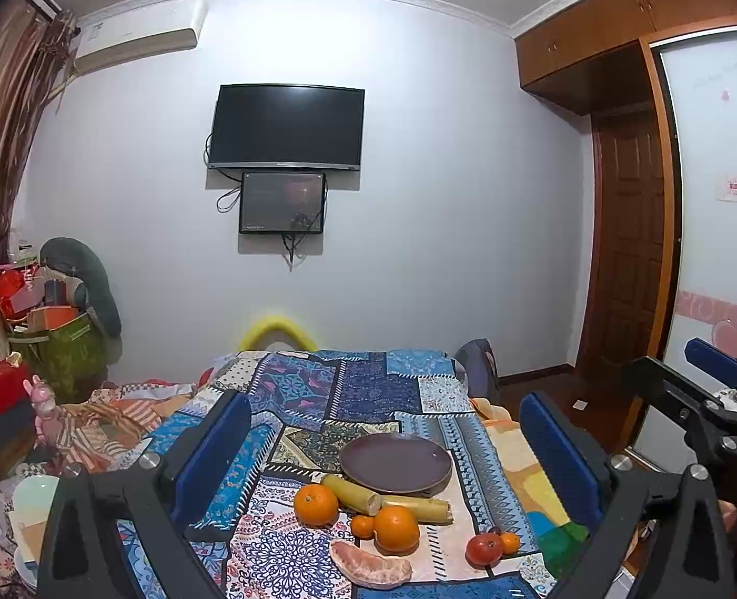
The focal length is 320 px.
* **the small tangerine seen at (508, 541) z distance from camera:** 0.3m.
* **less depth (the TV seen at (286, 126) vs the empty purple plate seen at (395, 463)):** The empty purple plate.
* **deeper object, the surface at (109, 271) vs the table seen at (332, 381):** The surface at (109, 271).
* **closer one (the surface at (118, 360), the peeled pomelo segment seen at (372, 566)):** The peeled pomelo segment seen at (372, 566).
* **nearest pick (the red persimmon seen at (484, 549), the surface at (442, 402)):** The red persimmon seen at (484, 549).
